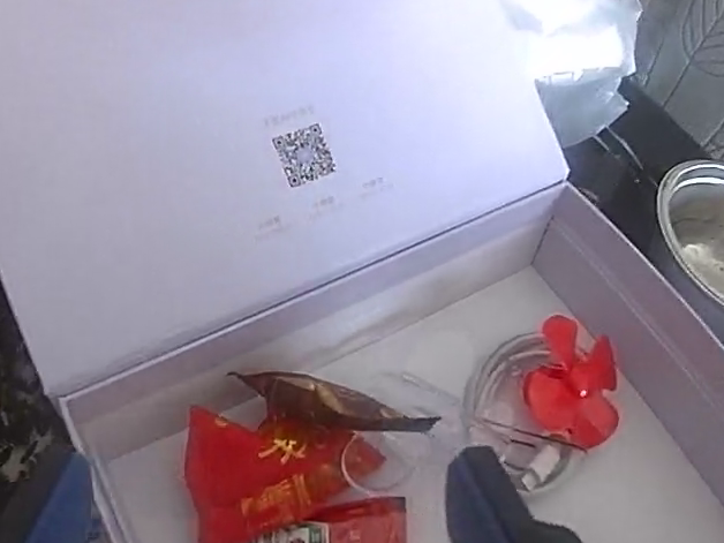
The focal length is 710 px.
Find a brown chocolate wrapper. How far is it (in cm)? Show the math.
Position in the image: (292, 394)
Opposite edges: (245, 383), (428, 430)
Span in pixels = √((428 − 245)² + (430 − 383)²) = 189 px
Real span ≈ 6.7 cm
Depth = focal length × real span / span in pixels = 710 × 6.7 / 189 = 25.2 cm
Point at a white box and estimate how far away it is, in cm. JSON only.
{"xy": [119, 76], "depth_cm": 23.7}
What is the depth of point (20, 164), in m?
0.226
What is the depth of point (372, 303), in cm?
27.7
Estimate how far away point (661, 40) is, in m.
0.486
